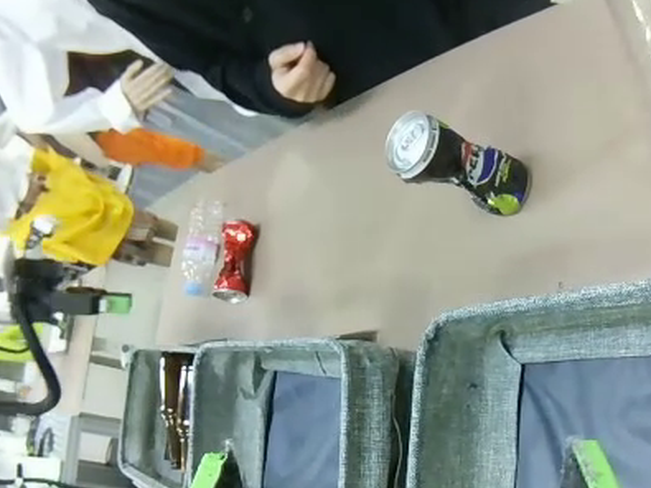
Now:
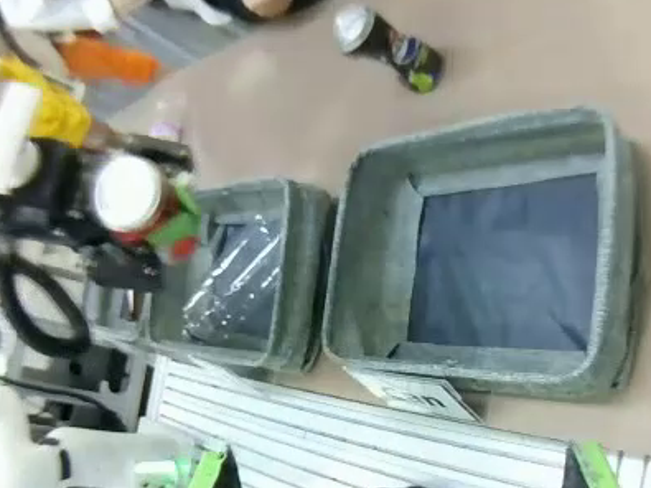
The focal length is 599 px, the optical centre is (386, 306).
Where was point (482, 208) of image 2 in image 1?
[600, 381]
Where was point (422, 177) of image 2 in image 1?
[518, 336]
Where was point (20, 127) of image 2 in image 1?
out of view
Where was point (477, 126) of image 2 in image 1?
[602, 294]
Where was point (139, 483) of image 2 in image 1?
out of view
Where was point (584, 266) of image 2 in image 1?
out of view
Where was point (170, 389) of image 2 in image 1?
out of view
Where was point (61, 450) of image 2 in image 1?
out of view
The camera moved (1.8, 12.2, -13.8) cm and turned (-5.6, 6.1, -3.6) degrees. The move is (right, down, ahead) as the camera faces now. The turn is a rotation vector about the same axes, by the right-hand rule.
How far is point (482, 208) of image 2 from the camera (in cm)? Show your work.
Same point in image 1: (600, 381)
Lens distortion: too large to triangulate
Depth: about 58.4 cm
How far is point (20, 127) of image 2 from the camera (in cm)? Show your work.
Same point in image 1: out of view, so can't triangulate
Depth: about 35.8 cm
